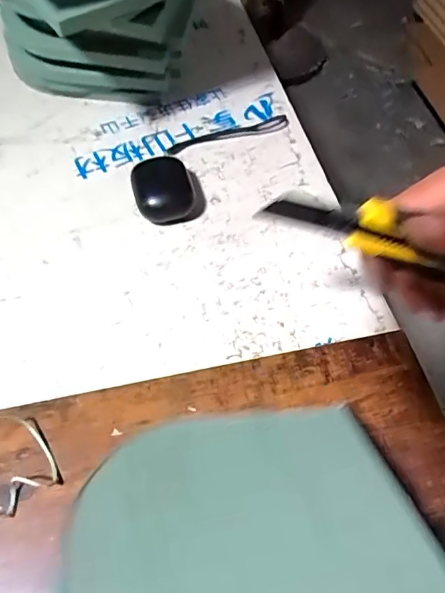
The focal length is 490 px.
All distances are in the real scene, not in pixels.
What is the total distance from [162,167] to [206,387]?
19.7cm

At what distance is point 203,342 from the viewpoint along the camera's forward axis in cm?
36.6

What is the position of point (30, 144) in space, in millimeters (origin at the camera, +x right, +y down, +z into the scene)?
(-181, -143, 469)

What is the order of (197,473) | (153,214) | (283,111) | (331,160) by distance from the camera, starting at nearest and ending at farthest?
(197,473) → (153,214) → (283,111) → (331,160)

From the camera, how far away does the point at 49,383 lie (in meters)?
0.345

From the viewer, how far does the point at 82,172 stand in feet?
1.484

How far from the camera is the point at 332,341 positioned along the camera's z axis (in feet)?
1.220

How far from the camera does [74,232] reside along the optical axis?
0.413 meters

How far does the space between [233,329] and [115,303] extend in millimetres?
94

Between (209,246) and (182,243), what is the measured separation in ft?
0.073

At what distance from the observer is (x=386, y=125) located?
1.809 meters

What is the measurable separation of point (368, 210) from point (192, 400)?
0.171m

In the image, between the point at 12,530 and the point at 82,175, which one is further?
the point at 82,175

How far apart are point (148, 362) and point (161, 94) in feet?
0.925

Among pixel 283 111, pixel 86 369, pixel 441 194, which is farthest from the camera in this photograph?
pixel 283 111

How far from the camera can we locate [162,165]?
0.429 m

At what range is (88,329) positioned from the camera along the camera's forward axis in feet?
1.218

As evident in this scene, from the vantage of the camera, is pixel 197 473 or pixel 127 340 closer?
pixel 197 473

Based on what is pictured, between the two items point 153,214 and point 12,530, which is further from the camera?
point 153,214

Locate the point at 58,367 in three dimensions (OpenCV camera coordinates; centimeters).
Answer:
(-11.7, 5.1, 35.4)

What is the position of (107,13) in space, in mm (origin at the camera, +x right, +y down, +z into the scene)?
(-87, -213, 375)

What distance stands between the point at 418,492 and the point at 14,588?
24.8 centimetres

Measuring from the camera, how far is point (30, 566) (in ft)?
0.931
